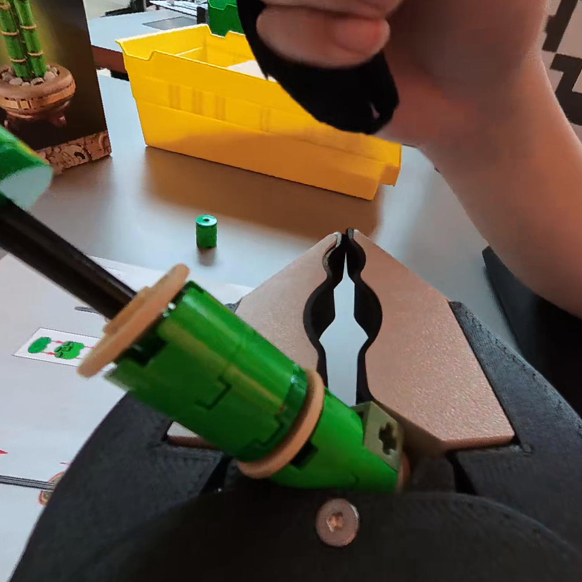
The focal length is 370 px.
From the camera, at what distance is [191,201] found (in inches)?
14.22

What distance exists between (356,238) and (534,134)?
0.109 m

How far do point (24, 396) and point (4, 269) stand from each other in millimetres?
105

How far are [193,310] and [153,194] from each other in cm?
34.2

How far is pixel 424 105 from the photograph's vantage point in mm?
133

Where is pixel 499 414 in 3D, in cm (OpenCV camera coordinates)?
(3.9, 2.3, 6.4)

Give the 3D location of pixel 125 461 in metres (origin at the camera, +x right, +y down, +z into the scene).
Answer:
(-0.027, 0.028, 0.069)

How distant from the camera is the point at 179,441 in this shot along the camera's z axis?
71mm

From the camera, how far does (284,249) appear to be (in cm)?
32.3

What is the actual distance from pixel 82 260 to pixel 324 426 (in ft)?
0.132

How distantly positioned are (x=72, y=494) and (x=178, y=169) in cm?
38.3

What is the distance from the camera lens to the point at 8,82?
298mm

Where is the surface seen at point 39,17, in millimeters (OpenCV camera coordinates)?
(-185, -207, 295)

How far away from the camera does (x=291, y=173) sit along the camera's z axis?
41.1 cm

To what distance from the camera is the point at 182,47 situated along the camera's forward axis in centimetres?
46.6

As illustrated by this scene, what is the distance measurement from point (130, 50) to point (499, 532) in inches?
18.17

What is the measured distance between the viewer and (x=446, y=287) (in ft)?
1.020

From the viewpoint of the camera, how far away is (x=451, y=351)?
0.078 metres
